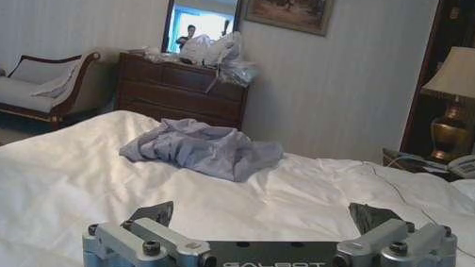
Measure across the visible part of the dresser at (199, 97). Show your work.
True size ≈ 112.0 cm
Opposite edges: (119, 81), (244, 107)
Apparent size = √((244 - 119)² + (107 - 81)²) = 128 px
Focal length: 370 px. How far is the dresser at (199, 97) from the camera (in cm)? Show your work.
Depth = focal length × true size / apparent size = 370 × 112.0 / 128 = 323.8 cm
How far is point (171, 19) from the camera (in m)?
3.584
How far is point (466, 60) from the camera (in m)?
2.192
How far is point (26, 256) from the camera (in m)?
0.576
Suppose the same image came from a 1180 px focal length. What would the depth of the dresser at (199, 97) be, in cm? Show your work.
Depth = focal length × true size / apparent size = 1180 × 112.0 / 128 = 1032.5 cm
